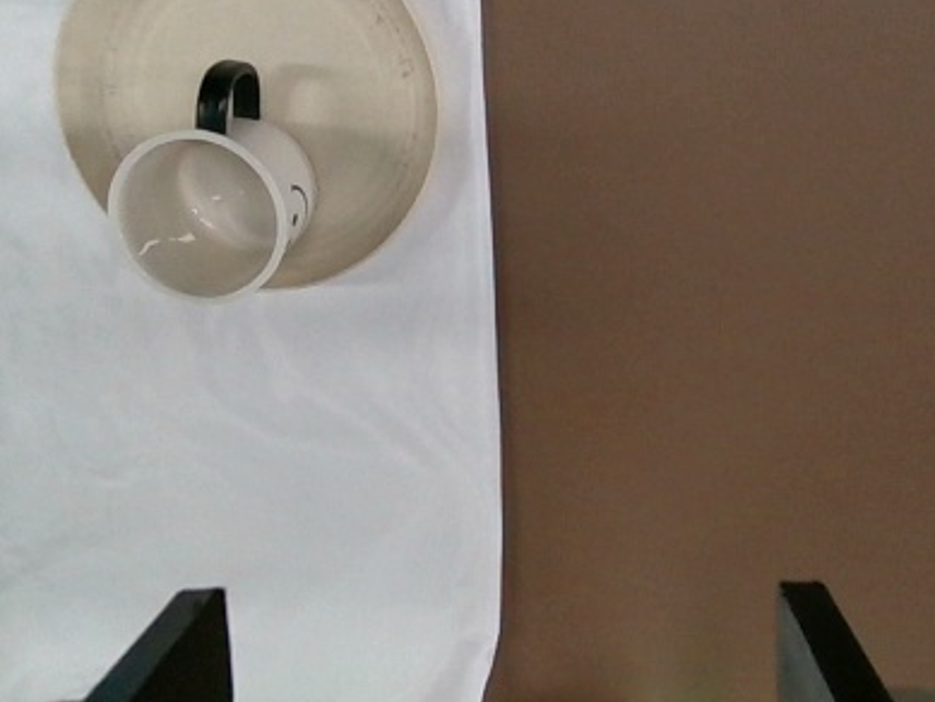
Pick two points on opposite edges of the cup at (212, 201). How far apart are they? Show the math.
Real size ≈ 10.9 cm
Edge pixels: (144, 274), (279, 131)
Size in the image = √((279 - 144)² + (274 - 131)²) = 197 px
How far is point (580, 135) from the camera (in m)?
0.571
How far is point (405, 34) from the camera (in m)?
0.545
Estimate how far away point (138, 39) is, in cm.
54.7
